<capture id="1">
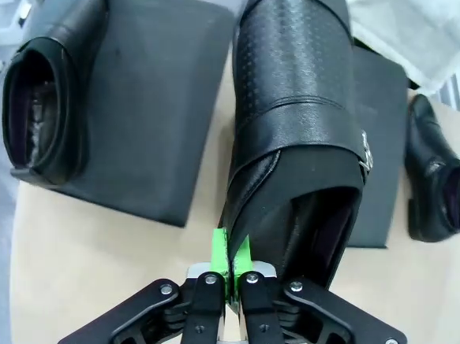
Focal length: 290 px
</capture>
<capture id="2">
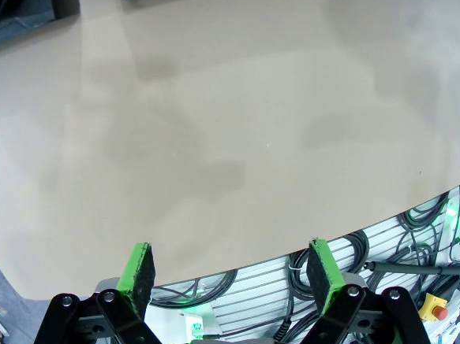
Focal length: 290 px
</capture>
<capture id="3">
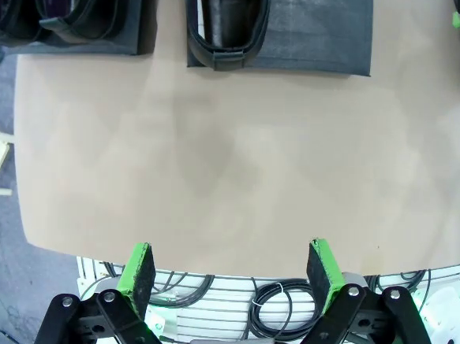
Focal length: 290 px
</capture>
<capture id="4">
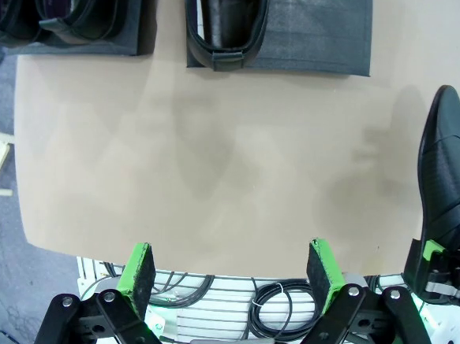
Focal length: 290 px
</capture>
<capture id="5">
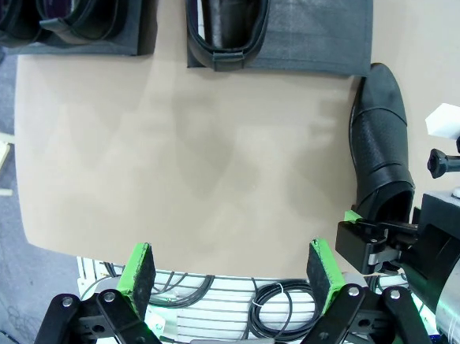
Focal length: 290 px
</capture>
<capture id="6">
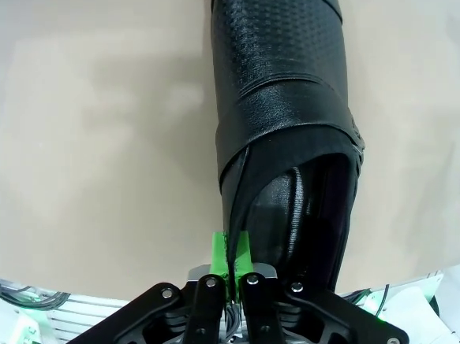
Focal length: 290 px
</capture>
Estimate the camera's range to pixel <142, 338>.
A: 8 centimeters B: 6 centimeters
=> A
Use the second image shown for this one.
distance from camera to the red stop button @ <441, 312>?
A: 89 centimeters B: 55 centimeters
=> B
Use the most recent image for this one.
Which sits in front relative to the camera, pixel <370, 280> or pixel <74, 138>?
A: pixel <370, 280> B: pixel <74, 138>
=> B
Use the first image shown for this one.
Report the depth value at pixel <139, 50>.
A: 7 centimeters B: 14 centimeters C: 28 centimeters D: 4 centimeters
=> C
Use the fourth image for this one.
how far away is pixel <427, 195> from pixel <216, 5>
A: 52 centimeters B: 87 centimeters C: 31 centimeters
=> C
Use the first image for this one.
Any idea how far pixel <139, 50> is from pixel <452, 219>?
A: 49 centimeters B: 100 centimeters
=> A
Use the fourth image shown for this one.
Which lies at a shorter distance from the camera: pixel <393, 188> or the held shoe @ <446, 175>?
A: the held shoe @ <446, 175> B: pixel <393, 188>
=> A
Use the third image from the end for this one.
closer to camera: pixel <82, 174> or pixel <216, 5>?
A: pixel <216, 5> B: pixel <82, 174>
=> A
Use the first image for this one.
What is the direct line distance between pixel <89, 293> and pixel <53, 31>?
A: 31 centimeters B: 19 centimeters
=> A
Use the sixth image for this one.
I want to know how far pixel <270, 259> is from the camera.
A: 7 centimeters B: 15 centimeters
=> B
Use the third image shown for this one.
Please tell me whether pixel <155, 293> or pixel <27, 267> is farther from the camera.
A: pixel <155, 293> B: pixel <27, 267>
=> B
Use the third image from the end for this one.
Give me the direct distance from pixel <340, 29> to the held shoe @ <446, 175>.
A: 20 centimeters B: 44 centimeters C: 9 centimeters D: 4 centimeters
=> A
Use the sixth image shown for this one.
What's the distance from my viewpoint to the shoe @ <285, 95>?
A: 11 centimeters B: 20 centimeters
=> A
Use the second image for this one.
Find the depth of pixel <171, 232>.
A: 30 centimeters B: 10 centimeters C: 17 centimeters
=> A
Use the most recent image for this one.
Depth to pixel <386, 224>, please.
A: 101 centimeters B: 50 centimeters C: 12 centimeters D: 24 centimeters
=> D
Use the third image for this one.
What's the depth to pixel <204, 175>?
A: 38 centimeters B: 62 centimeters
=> A
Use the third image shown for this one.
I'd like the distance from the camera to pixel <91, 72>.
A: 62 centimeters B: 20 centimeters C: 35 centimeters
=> C
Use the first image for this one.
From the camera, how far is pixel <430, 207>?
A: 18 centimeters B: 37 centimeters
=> B
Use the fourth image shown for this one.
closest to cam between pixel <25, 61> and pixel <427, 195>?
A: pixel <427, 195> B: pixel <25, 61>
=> A
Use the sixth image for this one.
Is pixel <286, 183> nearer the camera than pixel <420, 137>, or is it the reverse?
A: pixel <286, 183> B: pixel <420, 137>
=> A
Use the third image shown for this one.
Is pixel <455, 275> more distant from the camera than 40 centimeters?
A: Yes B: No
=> A
